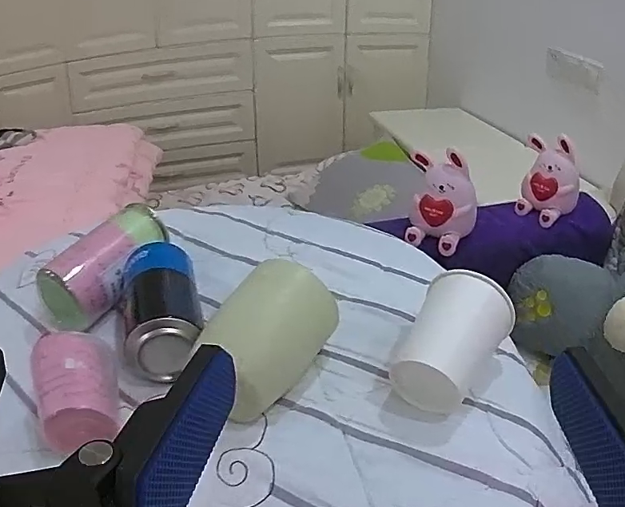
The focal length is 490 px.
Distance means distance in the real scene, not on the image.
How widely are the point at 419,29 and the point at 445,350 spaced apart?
2.018 meters

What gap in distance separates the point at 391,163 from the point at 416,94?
3.029 ft

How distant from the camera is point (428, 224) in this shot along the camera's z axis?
0.768 metres

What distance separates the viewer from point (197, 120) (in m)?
1.975

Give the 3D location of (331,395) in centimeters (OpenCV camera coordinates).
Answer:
(1.1, 10.1, 34.3)

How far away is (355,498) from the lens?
0.268 meters

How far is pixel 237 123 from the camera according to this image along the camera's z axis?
2.022m

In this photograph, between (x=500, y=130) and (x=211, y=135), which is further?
(x=211, y=135)

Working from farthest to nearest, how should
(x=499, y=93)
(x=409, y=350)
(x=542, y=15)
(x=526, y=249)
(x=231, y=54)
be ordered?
(x=231, y=54)
(x=499, y=93)
(x=542, y=15)
(x=526, y=249)
(x=409, y=350)

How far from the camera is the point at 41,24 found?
161.6 cm

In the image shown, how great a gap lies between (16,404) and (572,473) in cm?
41.9

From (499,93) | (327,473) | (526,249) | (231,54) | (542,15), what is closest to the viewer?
(327,473)

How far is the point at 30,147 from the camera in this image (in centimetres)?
128.6

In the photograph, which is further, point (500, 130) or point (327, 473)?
point (500, 130)

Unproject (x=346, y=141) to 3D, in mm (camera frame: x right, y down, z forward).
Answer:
(147, -501, 2175)

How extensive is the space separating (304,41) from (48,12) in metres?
1.095

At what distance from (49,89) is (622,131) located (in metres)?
2.048

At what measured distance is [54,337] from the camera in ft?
1.009

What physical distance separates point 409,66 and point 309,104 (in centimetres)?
48.4

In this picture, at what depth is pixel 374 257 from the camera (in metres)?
0.492

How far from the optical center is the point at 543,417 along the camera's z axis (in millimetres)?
318

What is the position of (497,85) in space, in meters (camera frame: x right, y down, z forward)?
(0.646, -0.601, 1.591)

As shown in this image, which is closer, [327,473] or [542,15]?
[327,473]
